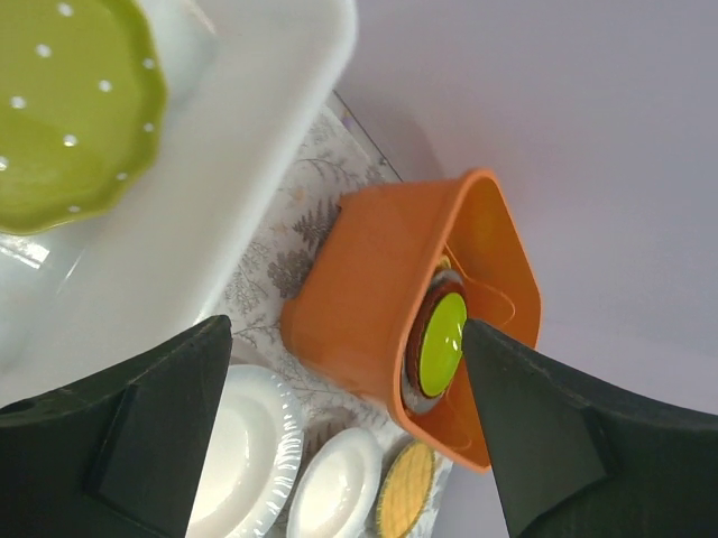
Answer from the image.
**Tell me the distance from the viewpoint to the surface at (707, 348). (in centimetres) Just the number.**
79.7

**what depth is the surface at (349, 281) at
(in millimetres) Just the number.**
434

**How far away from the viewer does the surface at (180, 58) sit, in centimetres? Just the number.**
35.2

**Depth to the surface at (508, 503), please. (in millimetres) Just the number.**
107

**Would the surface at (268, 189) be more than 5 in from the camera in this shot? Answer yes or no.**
Yes

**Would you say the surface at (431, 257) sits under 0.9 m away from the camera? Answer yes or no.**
Yes

